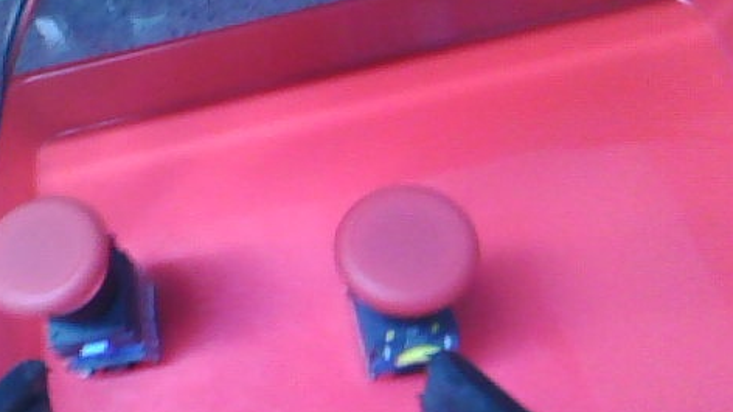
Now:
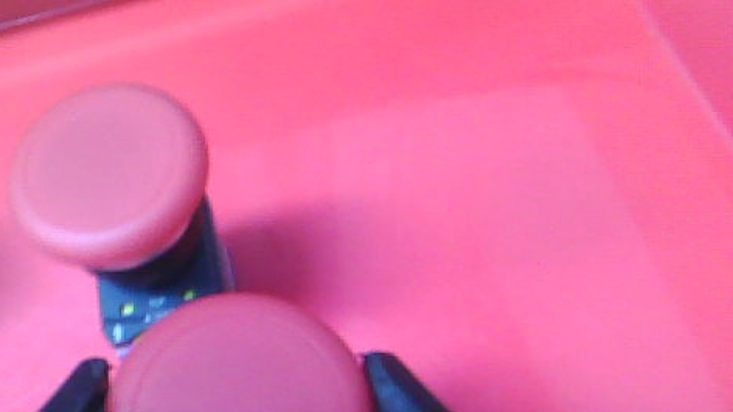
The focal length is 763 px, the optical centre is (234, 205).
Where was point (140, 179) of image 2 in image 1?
[432, 256]
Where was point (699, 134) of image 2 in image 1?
out of view
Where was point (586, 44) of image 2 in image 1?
[707, 131]
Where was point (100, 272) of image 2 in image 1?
[392, 314]
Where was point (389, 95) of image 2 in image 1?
[547, 165]
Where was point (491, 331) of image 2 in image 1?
[638, 358]
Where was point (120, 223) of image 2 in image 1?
[422, 286]
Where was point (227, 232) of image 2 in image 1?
hidden
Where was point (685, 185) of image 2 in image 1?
out of view
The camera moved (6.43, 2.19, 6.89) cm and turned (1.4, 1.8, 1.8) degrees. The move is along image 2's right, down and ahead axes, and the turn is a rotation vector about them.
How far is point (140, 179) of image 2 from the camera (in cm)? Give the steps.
Same point in image 1: (432, 256)
Lens distortion: small
Without the rotation = (432, 256) rotated by (-1.4, -1.8, -1.8) degrees = (409, 268)
Disparity in x = 409 − 140 = 269 px
Pixels from centre = 409 − 234 = 175 px
Depth = (focal length × move right − pixels from centre × move ahead) / disparity = (763 × 6.43 − 175 × 6.89) / 269 = (4906.09 − 1205.75) / 269 = 3700.34 / 269 = 13.8 cm
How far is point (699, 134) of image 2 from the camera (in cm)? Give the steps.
Same point in image 1: out of view, so can't triangulate
Depth by eye ≈ 21.0 cm
